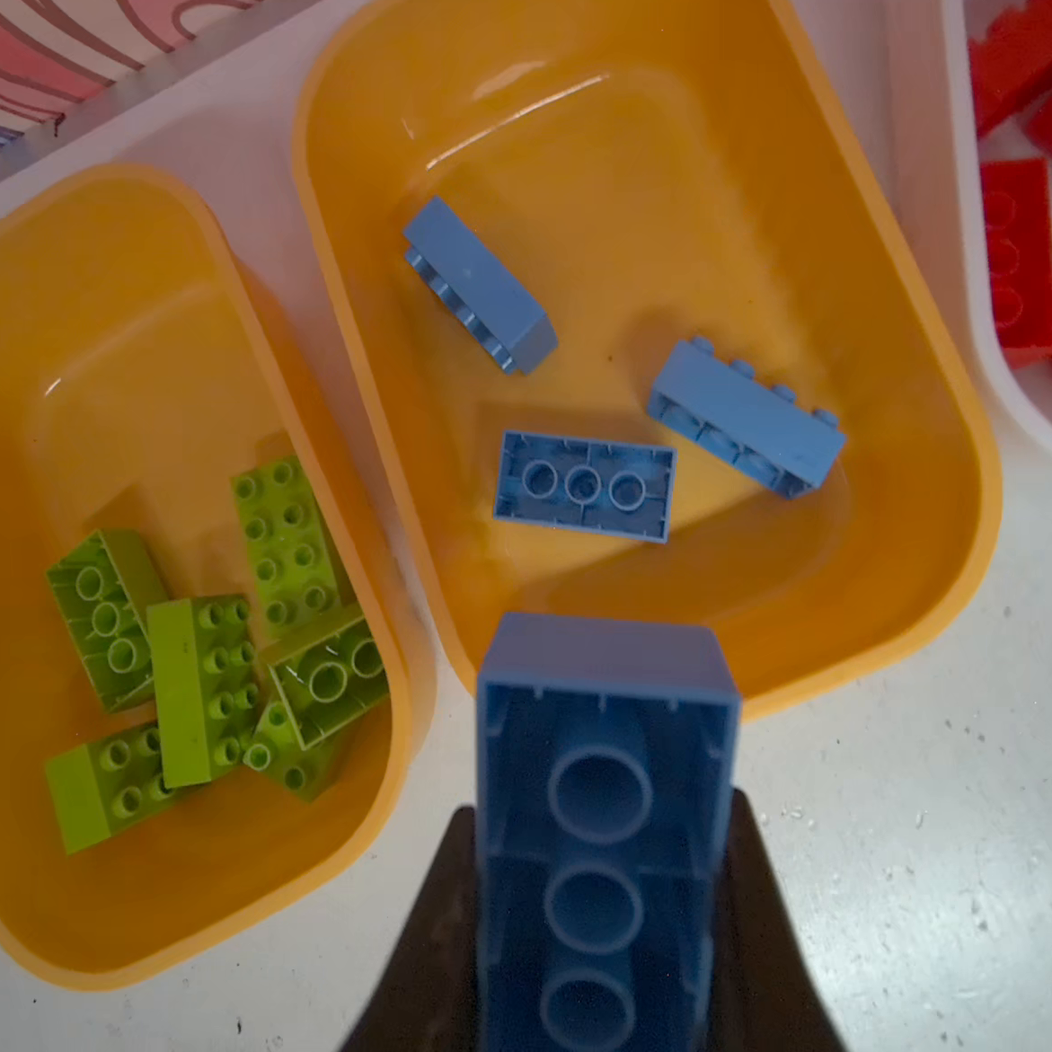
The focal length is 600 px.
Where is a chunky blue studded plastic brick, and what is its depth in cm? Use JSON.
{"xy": [746, 420], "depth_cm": 20.2}
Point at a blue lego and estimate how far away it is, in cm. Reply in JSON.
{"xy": [608, 702], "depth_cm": 7.5}
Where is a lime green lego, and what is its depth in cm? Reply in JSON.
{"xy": [104, 582], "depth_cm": 24.7}
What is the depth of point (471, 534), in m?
0.225
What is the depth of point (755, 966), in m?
0.064
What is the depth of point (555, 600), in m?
0.237
